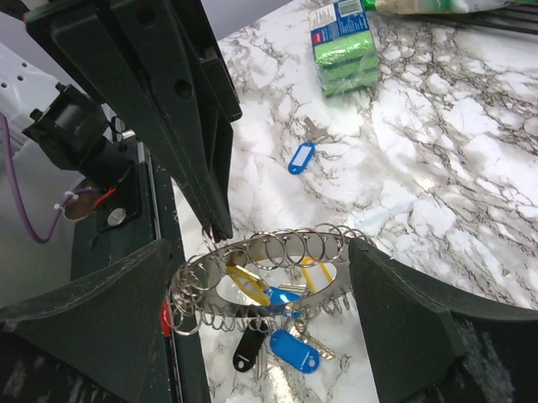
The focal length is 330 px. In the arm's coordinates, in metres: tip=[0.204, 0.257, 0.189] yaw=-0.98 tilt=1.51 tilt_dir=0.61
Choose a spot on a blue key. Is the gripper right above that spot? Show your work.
Blue key: at (287, 348)
Where the gripper would land: (328, 341)
Offset right in the image: about -0.036 m
Offset up in the image: about -0.004 m
Image right, in the arm's axes = (cos(yaw), sin(yaw)) = (cos(-0.98), sin(-0.98)) = (0.557, -0.830)
Image up, in the arm's axes = (-sin(yaw), cos(yaw)) = (0.830, 0.557)
Move = offset right * image right + offset up * image up = -0.036 * (0.557, -0.830) + (-0.004) * (0.830, 0.557) = (-0.023, 0.028) m
New position = tip + move = (0.204, 0.257) + (-0.023, 0.028) = (0.181, 0.285) m
Length of the move = sqrt((-0.023)^2 + 0.028^2) = 0.036 m
Lined up (within 0.02 m)? 0.036 >= 0.02, so no
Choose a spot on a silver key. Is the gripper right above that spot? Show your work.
Silver key: at (299, 332)
Where the gripper would land: (328, 341)
Offset right in the image: about -0.025 m
Offset up in the image: about 0.011 m
Image right, in the arm's axes = (cos(yaw), sin(yaw)) = (cos(-0.98), sin(-0.98)) = (0.557, -0.830)
Image up, in the arm's axes = (-sin(yaw), cos(yaw)) = (0.830, 0.557)
Move = offset right * image right + offset up * image up = -0.025 * (0.557, -0.830) + 0.011 * (0.830, 0.557) = (-0.005, 0.027) m
New position = tip + move = (0.204, 0.257) + (-0.005, 0.027) = (0.199, 0.284) m
Length of the move = sqrt((-0.005)^2 + 0.027^2) = 0.027 m
Lined up (within 0.02 m)? 0.027 >= 0.02, so no
